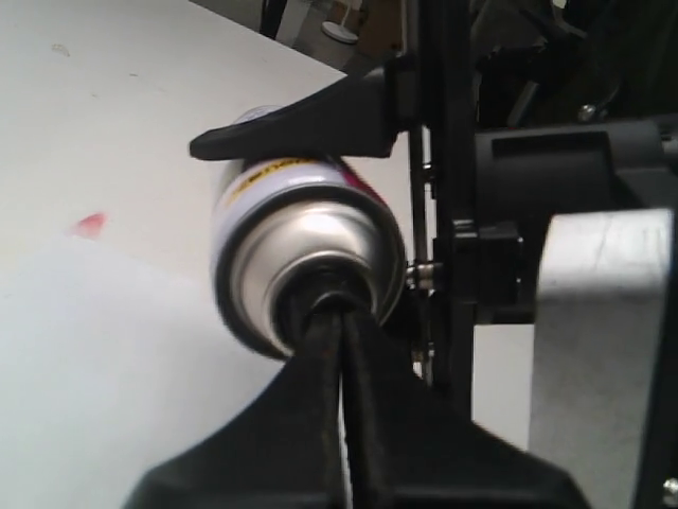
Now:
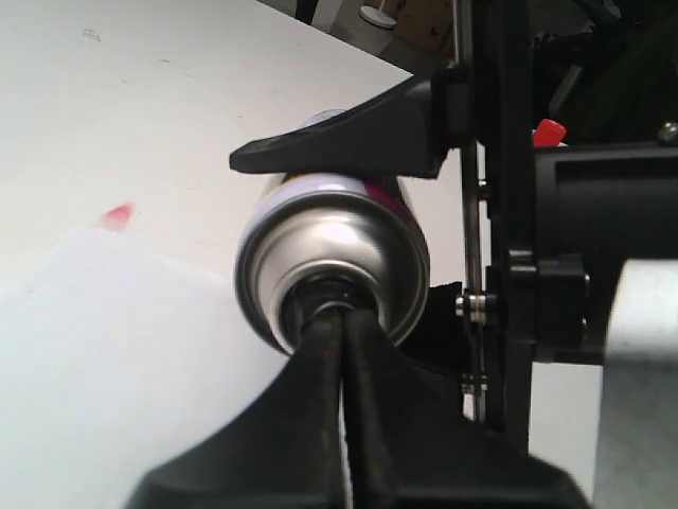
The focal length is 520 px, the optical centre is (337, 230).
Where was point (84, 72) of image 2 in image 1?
[51, 86]
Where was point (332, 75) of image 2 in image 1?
[296, 88]
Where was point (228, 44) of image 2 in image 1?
[194, 58]
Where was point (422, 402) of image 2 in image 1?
on the gripper
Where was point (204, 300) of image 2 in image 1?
[179, 303]
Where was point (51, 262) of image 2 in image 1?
[26, 270]
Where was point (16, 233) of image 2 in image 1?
out of view
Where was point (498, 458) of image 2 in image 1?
on the gripper
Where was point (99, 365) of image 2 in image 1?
[77, 367]
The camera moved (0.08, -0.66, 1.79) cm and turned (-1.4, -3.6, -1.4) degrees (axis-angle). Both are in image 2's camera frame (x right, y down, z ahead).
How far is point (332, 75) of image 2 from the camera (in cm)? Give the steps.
Match in image 1: (296, 88)
Lens distortion: small
Corrected for the turn = (296, 88) rotated by (1.4, 3.6, 1.4) degrees = (332, 74)
Disparity in y = 74 − 75 = -1 px, too small to triangulate
Estimated depth ≈ 61.4 cm
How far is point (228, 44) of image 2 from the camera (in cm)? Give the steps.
Match in image 1: (194, 58)
Lens distortion: small
Corrected for the turn = (194, 58) rotated by (1.4, 3.6, 1.4) degrees = (232, 43)
Disparity in x = 232 − 228 = 4 px, too small to triangulate
Estimated depth ≈ 58.3 cm
